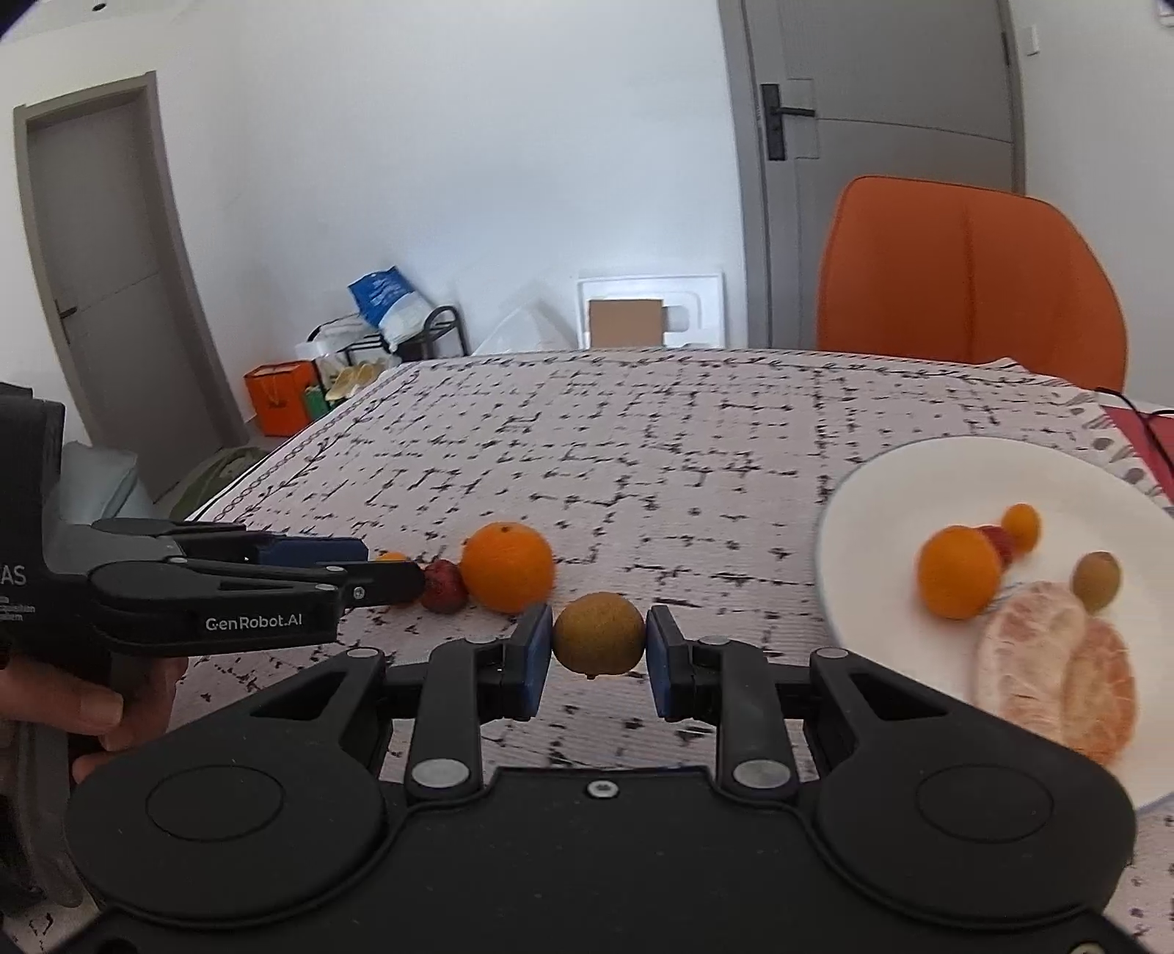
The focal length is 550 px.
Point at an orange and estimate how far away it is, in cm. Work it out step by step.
Pixel: (507, 561)
Opposite edges: (466, 586), (549, 547)
Size in pixels = √((549 - 466)² + (586 - 547)²) = 92 px
Physical size ≈ 4.1 cm
Distance = focal length · physical size / size in pixels = 550 · 4.1 / 92 = 24.5 cm
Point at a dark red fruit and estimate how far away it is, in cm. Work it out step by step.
Pixel: (446, 594)
Opposite edges: (441, 614), (449, 561)
Size in pixels = √((449 - 441)² + (614 - 561)²) = 54 px
Physical size ≈ 2.5 cm
Distance = focal length · physical size / size in pixels = 550 · 2.5 / 54 = 25.5 cm
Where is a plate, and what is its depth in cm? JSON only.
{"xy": [919, 488], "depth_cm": 23.1}
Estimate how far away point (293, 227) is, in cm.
185.0
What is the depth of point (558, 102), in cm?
138.6
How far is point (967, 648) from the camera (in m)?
0.175
